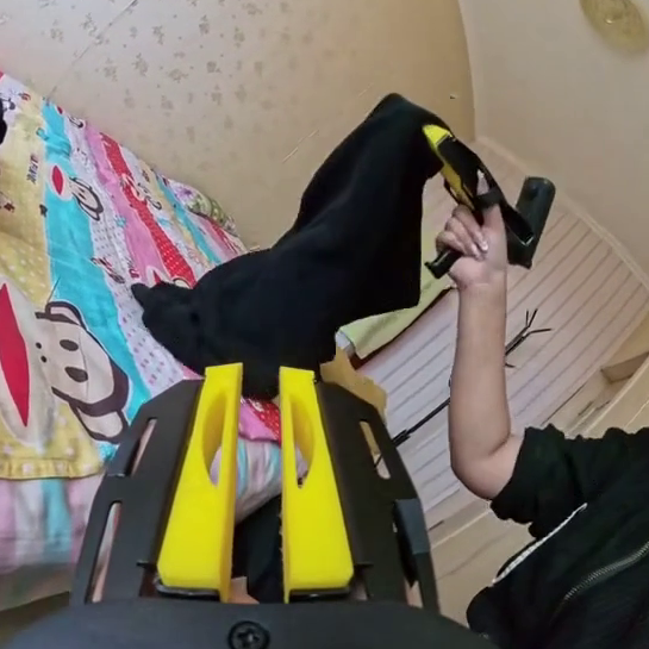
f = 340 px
(1) Tell me: the point at (120, 314) or the point at (567, 332), which is nearer the camera? Tell me briefly.
Solution: Pretty sure it's the point at (120, 314).
(2) Find the depth of the point at (101, 451). Tell me briefly.
Solution: Depth: 0.260 meters.
(3) Which is closer to the camera if you compare the point at (437, 295) and the point at (67, 253)? Tell me briefly.
Solution: The point at (67, 253) is closest.
(4) What distance is the point at (153, 229) from the camera at? Tell me briefly.
Solution: Its depth is about 0.935 meters.
(5) Along the viewing direction, how far away is the point at (141, 160)? Tell me briefly.
Solution: I'd say 1.526 meters.
(6) Estimate how far the point at (141, 160) lies from the point at (567, 332) in the physical scene. Tell me briefly.
Solution: approx 3.401 meters
